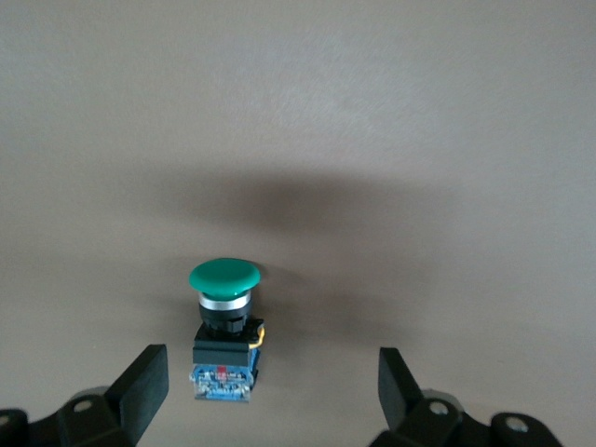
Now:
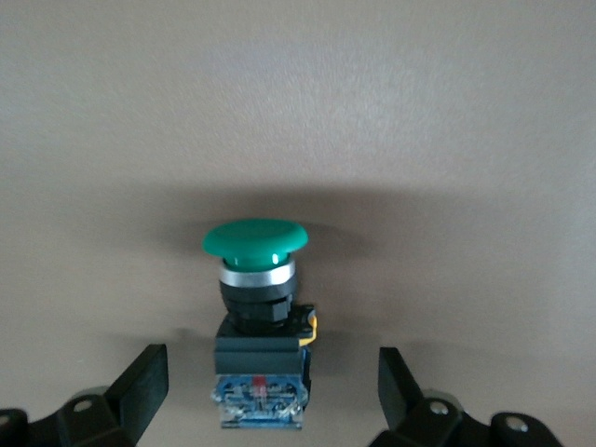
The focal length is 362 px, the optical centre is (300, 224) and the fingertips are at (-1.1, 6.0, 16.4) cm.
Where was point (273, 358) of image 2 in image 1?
[232, 356]
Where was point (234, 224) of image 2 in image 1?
[211, 264]
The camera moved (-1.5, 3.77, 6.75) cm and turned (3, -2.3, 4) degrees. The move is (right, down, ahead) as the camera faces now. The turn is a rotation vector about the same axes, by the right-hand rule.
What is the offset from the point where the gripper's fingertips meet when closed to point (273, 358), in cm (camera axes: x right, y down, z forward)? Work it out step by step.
Same point in image 1: (232, 356)
Lens distortion: small
Without the rotation = (232, 356) rotated by (-3, 2.3, -4) degrees = (256, 381)
Disparity in y = 381 - 358 = 23 px
Pixels from centre = 381 - 224 = 157 px
Depth = (focal length * move down - pixels from centre * move ahead) / disparity = (362 * 3.77 - 157 * 6.75) / 23 = (1364.74 - 1059.75) / 23 = 304.99 / 23 = 13.3 cm
Right of the camera = (x - centre x) * depth / focal length = (273 - 300) * 13.3 / 362 = -1.0 cm
Down from the camera = (y - centre y) * depth / focal length = (358 - 224) * 13.3 / 362 = 4.9 cm
Offset = (right, down, depth) - fingertips = (-1.0, 4.9, 13.3) - (-1.1, 6.0, 16.4) = (0.1, -1.1, -3.1) cm
If I closed now, would that point be between the fingertips? maybe
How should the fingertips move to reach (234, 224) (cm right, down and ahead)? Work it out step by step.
Same point in image 1: (211, 264)
Lens distortion: small
Without the rotation = (211, 264) rotated by (-3, 2.3, -4) degrees = (229, 288)
Disparity in y = 288 - 224 = 64 px
Pixels from centre = 288 - 224 = 64 px
Depth = (focal length * move down - pixels from centre * move ahead) / disparity = (362 * 3.77 - 64 * 6.75) / 64 = (1364.74 - 432) / 64 = 932.74 / 64 = 14.6 cm
Right of the camera = (x - centre x) * depth / focal length = (234 - 300) * 14.6 / 362 = -2.7 cm
Down from the camera = (y - centre y) * depth / focal length = (224 - 224) * 14.6 / 362 = 0.0 cm
Offset = (right, down, depth) - fingertips = (-2.7, 0.0, 14.6) - (-1.1, 6.0, 16.4) = (-1.6, -6.0, -1.8) cm
If I closed now, would that point be between the fingertips? no
